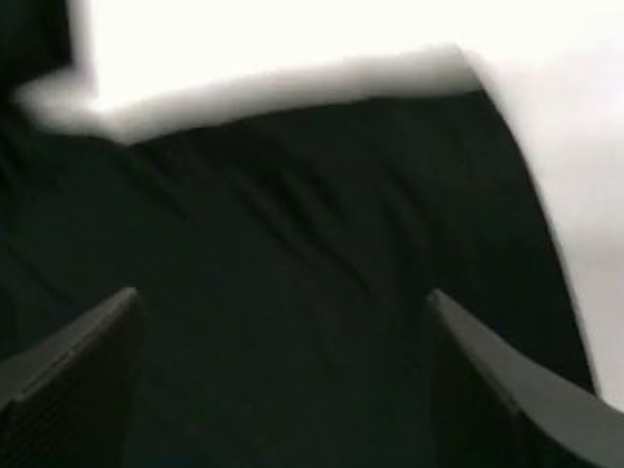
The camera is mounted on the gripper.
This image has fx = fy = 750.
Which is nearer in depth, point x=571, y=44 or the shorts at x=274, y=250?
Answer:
The nearer one is point x=571, y=44.
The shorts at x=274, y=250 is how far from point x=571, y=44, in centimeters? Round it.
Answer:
They're about 15 centimeters apart.
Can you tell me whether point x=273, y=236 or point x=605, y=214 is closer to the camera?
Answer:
Going with point x=605, y=214.
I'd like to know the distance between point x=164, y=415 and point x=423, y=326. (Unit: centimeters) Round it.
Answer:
approx 15 centimeters
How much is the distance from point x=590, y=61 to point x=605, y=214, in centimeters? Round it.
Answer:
About 6 centimeters apart.
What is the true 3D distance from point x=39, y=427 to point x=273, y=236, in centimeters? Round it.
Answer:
Roughly 23 centimeters.
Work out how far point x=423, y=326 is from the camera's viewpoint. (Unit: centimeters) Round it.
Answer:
It's roughly 32 centimeters from the lens.
